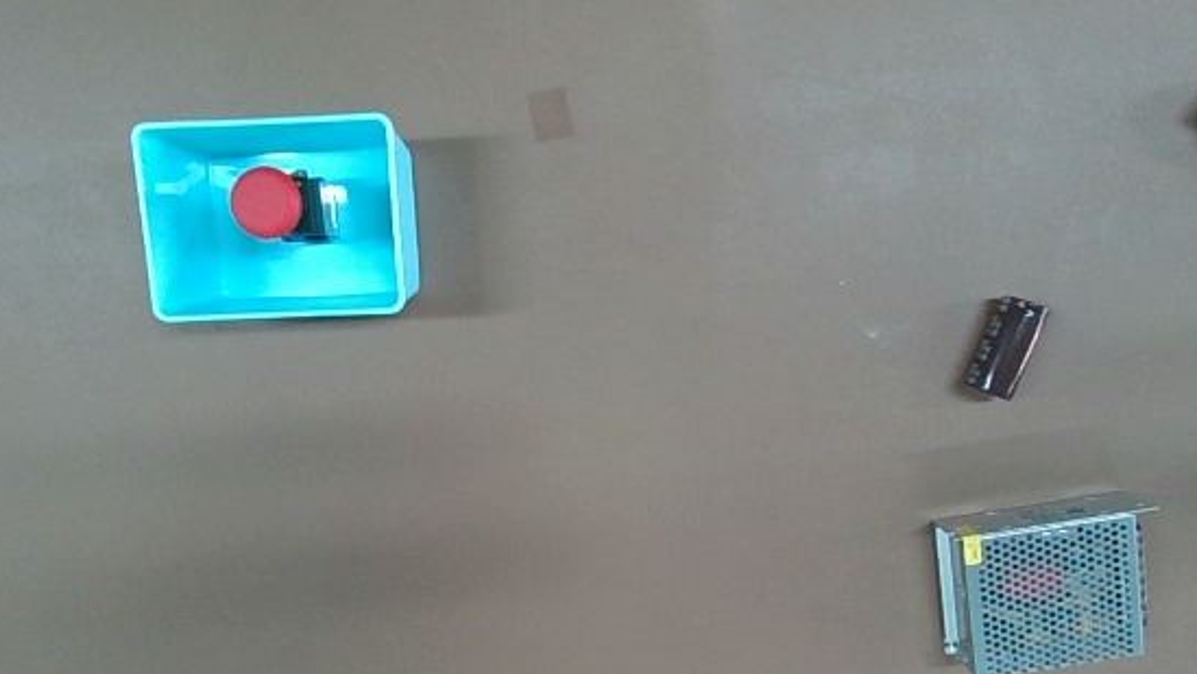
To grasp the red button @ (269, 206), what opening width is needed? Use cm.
About 3.7 cm
